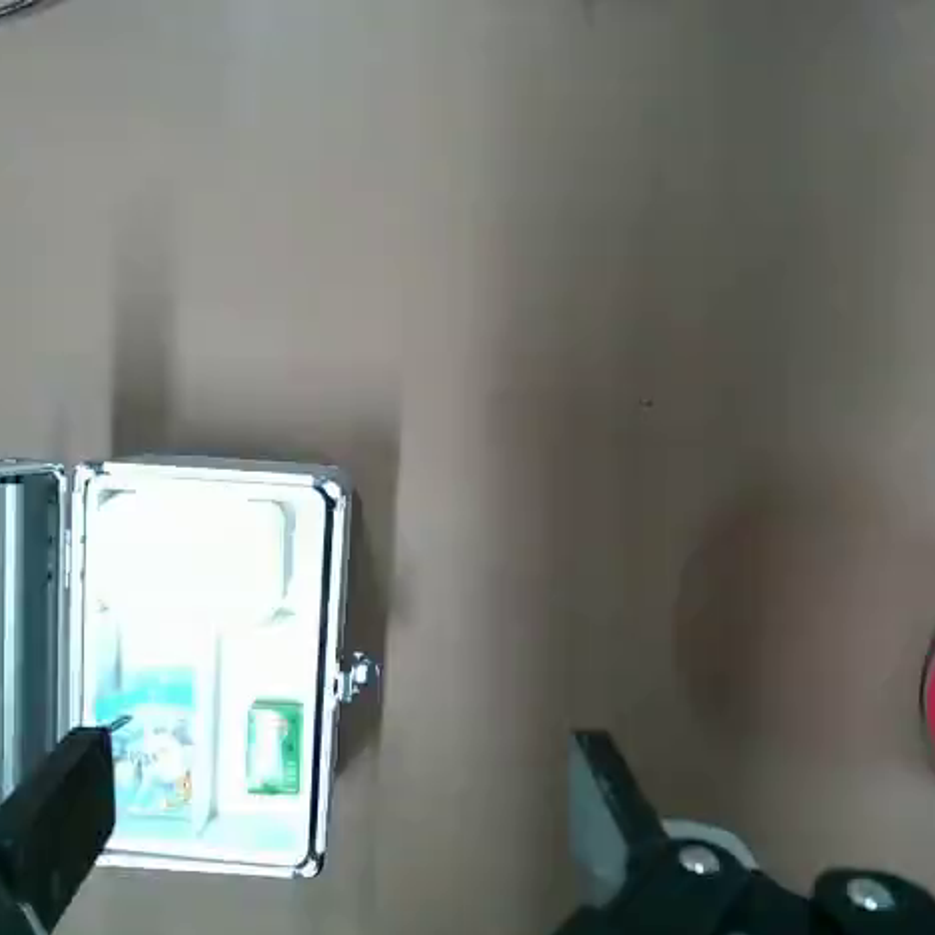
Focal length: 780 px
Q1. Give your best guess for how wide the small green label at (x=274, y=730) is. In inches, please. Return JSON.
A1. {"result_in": 1.4}

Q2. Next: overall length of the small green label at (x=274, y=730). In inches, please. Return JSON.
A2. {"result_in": 2.4}

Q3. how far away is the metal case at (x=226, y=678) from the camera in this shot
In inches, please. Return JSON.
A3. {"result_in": 19.6}

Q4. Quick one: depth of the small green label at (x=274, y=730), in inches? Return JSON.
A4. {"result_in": 19.5}

